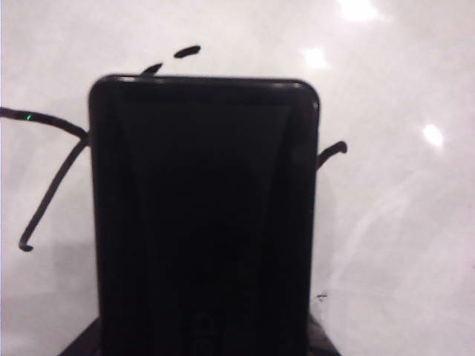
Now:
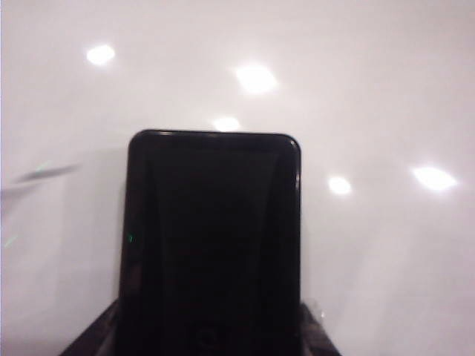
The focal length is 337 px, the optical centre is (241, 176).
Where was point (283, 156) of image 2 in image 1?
moved
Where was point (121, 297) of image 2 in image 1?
on the gripper
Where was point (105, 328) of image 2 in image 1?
on the gripper
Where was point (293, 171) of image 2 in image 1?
moved
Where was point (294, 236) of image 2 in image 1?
moved
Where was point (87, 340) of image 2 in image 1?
on the gripper
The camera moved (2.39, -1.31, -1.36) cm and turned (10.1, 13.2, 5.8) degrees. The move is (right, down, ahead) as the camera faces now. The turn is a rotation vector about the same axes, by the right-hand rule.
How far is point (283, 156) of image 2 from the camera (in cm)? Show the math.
In image 1: it moved, so can't triangulate
Depth ~ 10.2 cm
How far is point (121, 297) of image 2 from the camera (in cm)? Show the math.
In image 1: it moves with the camera, so can't triangulate
Depth ~ 9.3 cm
